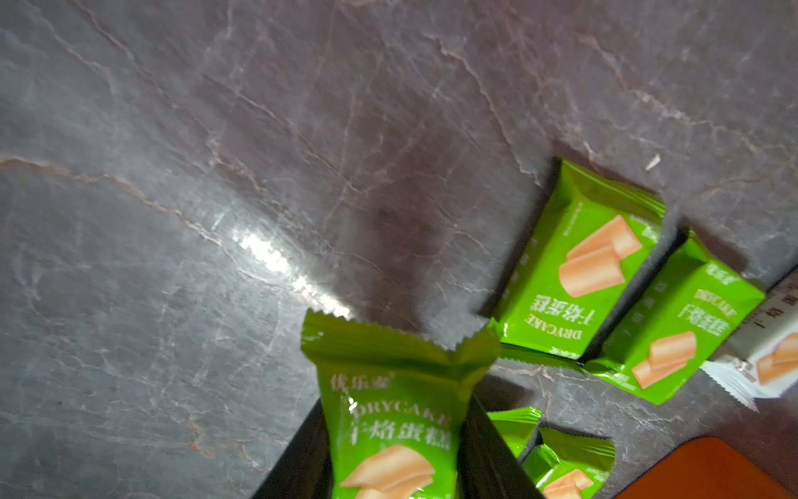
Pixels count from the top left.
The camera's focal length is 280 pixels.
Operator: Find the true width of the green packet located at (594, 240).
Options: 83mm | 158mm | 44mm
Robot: 44mm
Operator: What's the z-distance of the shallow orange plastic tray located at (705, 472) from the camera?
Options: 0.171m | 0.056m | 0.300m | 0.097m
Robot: 0.171m
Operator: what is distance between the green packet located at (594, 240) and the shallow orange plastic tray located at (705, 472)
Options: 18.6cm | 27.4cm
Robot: 18.6cm
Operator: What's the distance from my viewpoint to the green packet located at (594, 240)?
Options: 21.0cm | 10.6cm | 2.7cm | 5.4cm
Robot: 10.6cm
